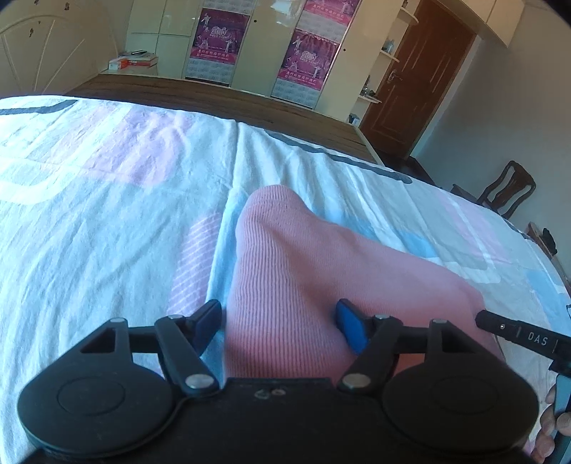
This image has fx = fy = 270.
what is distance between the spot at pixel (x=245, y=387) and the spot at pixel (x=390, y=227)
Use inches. The segment joining the spot at pixel (x=245, y=387) and the spot at pixel (x=390, y=227) has a length of 10.2 inches.
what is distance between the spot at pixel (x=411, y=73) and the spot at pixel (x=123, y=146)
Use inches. The segment joining the spot at pixel (x=411, y=73) and the spot at pixel (x=123, y=146) has a length of 122.4 inches.
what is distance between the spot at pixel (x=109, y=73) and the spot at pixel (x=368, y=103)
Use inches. The segment joining the spot at pixel (x=109, y=73) and the spot at pixel (x=368, y=103) has a length of 94.4 inches.
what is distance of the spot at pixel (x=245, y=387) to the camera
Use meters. Along the camera's viewing axis, the spot at pixel (x=245, y=387) is 0.058 meters out.
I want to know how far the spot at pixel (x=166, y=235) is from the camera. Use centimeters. In camera coordinates, the spot at pixel (x=166, y=235) has a depth of 18.1 centimeters.
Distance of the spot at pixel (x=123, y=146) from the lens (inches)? The spot at pixel (x=123, y=146) lies at roughly 9.2 inches from the camera.
